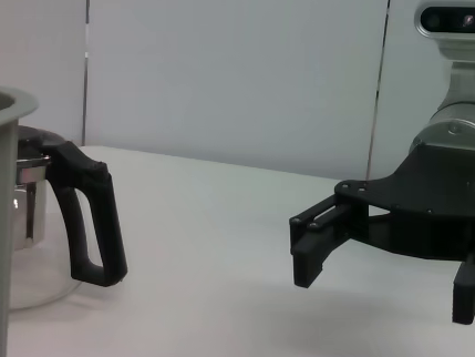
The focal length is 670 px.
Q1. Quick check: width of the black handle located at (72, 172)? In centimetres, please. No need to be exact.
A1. 4 cm

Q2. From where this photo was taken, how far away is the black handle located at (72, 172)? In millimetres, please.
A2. 482 mm

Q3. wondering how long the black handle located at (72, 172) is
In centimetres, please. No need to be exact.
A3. 11 cm

